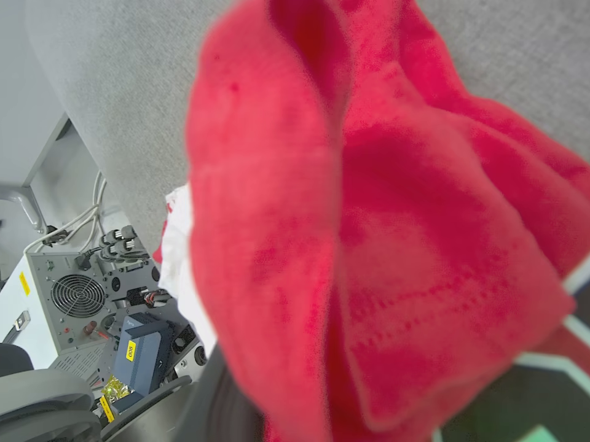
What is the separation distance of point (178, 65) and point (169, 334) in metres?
0.43

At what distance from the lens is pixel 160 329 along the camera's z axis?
478mm

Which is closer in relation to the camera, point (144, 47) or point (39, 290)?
point (144, 47)

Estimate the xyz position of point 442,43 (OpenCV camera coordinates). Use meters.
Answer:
(0.055, -0.067, 0.110)

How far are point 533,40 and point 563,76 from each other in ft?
0.06

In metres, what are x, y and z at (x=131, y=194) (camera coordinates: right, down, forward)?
(-0.115, -0.019, 0.208)

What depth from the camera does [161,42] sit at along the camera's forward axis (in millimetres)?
197

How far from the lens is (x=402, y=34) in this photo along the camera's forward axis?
4.35 inches

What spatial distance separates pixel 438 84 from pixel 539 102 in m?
0.03

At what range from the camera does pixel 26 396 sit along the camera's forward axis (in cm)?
18.4

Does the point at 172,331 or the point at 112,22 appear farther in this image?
the point at 172,331

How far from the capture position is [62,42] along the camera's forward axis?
271 millimetres

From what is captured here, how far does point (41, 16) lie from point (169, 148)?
280 mm

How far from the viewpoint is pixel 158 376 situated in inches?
18.72

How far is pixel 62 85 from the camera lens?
0.892ft

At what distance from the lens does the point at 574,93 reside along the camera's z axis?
0.10 m

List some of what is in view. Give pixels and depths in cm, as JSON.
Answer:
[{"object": "fan-fronted equipment box", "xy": [78, 295], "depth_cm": 64.6}]

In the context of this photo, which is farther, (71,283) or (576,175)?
(71,283)
